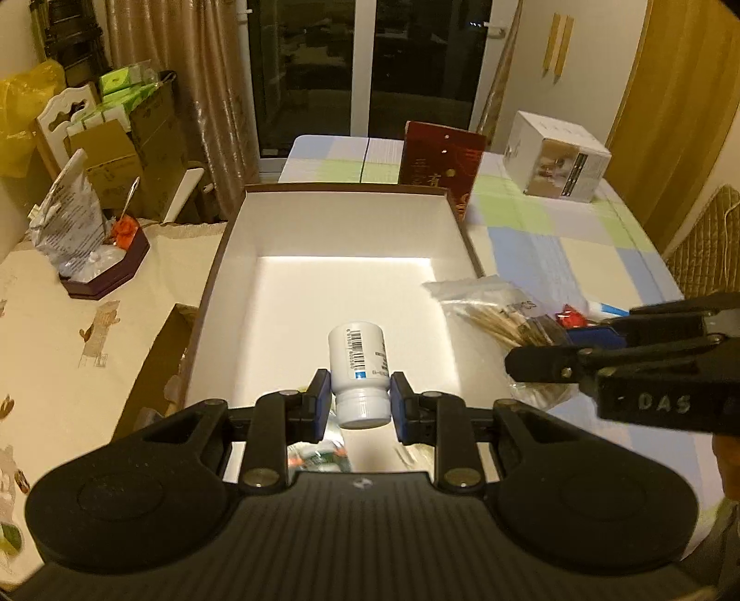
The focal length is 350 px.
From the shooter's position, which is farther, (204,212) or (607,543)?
(204,212)

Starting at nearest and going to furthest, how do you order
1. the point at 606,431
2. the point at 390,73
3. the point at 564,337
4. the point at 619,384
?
the point at 619,384, the point at 564,337, the point at 606,431, the point at 390,73

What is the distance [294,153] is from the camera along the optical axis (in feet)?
2.088

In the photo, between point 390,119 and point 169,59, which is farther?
point 390,119

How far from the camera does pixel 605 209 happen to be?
2.054 ft

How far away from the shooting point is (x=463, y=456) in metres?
0.065

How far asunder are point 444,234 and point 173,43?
1.527m

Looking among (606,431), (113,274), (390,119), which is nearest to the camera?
(606,431)

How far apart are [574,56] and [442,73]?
89.9 cm

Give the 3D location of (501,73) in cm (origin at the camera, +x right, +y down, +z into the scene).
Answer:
(61.0, -99.0, 121.4)

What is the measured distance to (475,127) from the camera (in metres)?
1.594

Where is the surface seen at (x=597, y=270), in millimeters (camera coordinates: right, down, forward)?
(400, -44, 495)

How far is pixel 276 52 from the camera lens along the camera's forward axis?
141.6 centimetres

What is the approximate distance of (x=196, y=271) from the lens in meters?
0.798

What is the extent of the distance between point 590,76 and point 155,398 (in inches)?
51.04

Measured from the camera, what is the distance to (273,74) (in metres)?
1.516

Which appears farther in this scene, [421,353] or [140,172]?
[140,172]

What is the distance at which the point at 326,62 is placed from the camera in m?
1.465

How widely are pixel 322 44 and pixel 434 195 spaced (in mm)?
1547

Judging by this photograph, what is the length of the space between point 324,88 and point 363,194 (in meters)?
1.558

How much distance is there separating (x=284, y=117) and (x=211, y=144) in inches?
22.68

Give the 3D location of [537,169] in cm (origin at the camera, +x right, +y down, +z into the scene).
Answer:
(32.8, -24.0, 56.7)

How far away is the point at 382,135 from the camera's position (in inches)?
68.89
